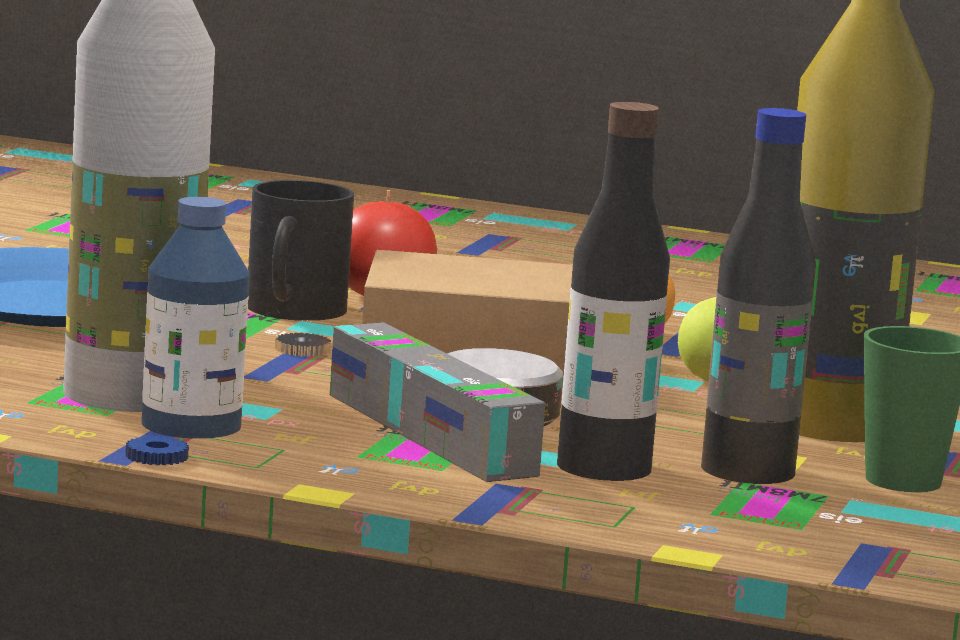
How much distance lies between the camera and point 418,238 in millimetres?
2306

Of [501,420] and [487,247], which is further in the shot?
[487,247]

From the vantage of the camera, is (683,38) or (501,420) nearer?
(501,420)

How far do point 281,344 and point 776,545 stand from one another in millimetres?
484

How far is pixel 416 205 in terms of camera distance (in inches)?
105.69

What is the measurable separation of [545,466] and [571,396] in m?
0.051

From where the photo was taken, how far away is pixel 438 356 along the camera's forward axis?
78.33 inches

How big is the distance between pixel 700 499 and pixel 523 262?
0.393 meters

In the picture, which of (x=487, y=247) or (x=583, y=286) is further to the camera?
(x=487, y=247)

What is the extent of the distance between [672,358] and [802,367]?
0.995 ft

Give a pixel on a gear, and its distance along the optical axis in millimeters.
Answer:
[302,344], 2159 millimeters

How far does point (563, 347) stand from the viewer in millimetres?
2135

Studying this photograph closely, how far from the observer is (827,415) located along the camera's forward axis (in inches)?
80.17

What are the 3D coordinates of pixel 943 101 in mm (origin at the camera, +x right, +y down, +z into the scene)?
(388, -183, 2579)

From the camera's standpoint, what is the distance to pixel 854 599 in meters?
1.737

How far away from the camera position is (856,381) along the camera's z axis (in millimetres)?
2030

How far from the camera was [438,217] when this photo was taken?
8.669ft

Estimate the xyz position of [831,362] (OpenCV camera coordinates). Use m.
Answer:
(0.231, 0.028, 2.028)
